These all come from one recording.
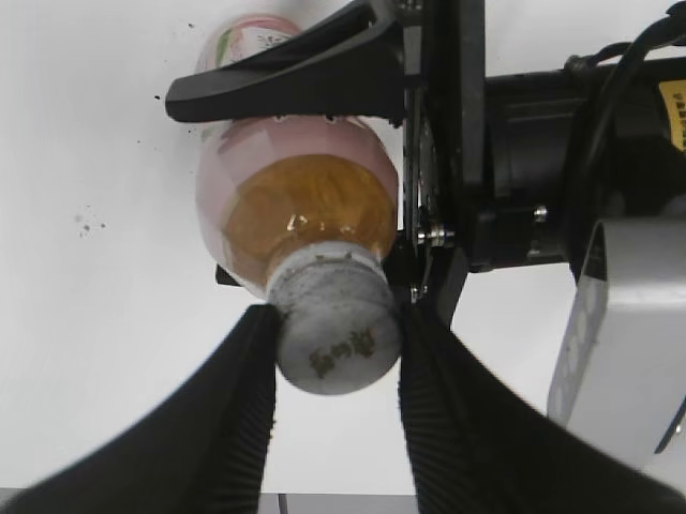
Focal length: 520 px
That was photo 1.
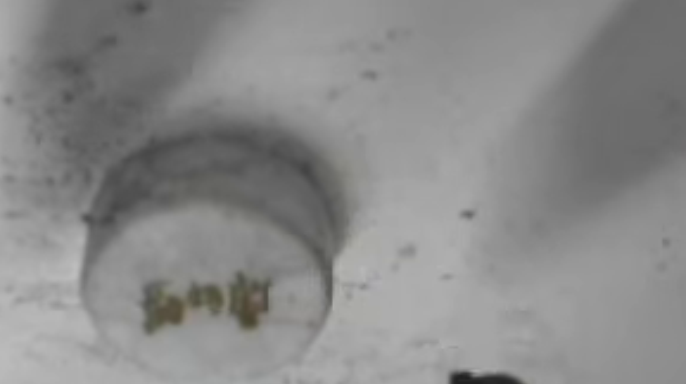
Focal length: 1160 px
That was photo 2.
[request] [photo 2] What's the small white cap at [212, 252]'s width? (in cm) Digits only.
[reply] 2.8
